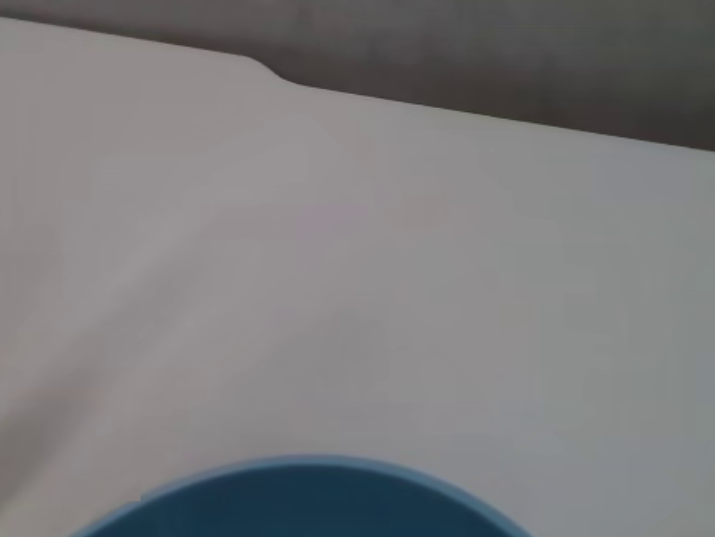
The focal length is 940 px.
the surface at 111,234 vs the surface at 106,60 nearer	surface at 111,234
the surface at 280,236 → the surface at 462,263 length (cm)	9.3
the surface at 267,66 depth (cm)	64.3
